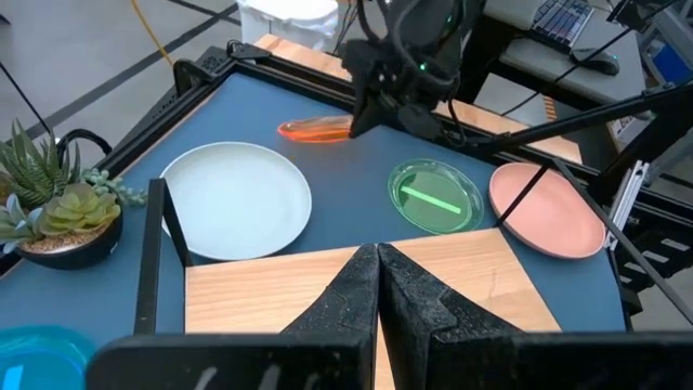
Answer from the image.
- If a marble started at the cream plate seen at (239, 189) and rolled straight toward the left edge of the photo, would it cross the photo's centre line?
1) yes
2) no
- 2) no
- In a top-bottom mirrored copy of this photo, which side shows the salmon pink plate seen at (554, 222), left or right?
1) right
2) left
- 1) right
